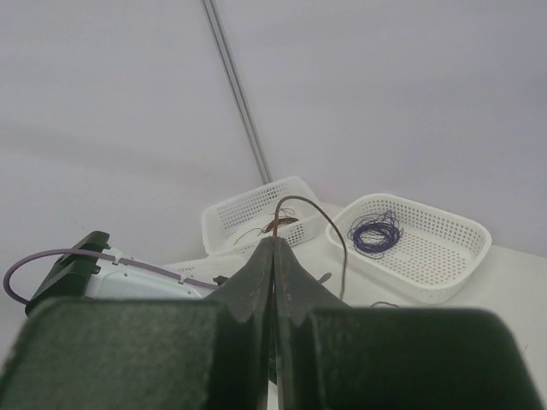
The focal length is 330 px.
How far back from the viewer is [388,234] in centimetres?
92.7

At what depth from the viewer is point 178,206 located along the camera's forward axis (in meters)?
1.03

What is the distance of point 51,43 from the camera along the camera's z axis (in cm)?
70.0

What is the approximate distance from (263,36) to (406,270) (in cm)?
72.6

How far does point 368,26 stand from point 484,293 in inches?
24.98

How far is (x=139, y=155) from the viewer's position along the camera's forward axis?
898mm

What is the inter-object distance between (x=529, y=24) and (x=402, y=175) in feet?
1.33

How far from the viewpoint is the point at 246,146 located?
1176mm

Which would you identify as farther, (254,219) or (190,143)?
(254,219)

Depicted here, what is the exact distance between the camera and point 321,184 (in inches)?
43.67

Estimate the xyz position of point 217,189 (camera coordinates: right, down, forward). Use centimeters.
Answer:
(-20.9, -5.2, 112.6)

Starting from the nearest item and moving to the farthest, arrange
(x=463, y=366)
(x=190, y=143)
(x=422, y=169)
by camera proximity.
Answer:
(x=463, y=366) < (x=422, y=169) < (x=190, y=143)

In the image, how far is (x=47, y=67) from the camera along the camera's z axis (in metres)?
0.70

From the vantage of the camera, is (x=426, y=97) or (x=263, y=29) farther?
(x=263, y=29)

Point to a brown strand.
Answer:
(344, 257)

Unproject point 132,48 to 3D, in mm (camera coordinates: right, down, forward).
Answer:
(-365, -387, 820)

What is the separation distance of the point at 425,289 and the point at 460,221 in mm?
228

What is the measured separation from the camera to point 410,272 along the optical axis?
32.08 inches
